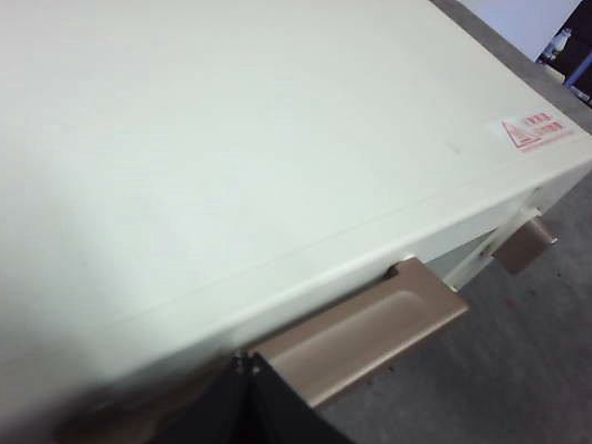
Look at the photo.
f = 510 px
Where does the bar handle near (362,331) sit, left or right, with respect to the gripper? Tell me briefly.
Relative to the end effector, the bar handle near (362,331) falls on the right.
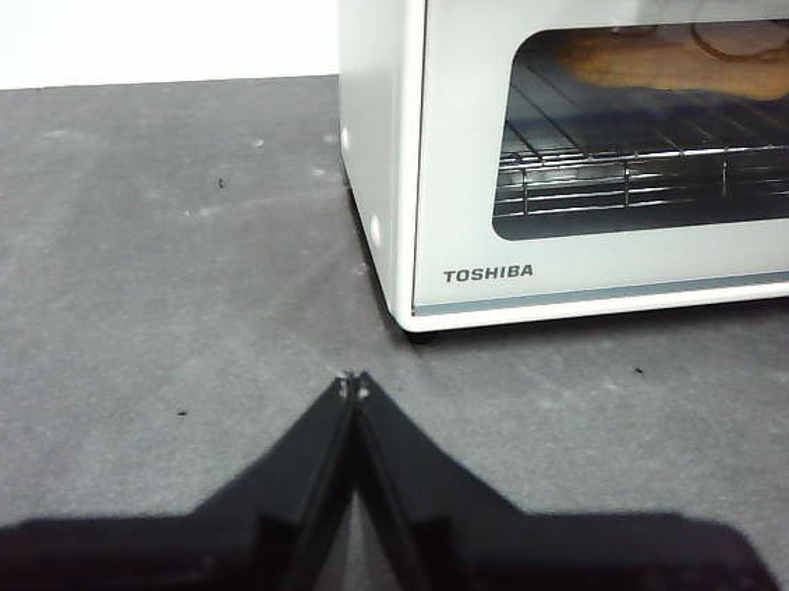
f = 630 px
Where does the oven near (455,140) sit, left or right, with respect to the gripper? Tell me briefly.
Relative to the end effector, the oven near (455,140) falls on the right.
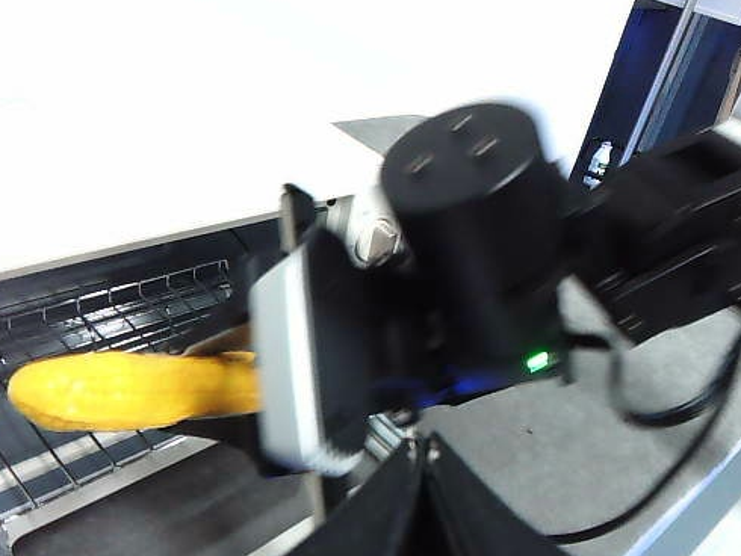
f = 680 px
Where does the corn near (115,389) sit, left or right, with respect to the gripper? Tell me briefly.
Relative to the end effector, the corn near (115,389) falls on the left.
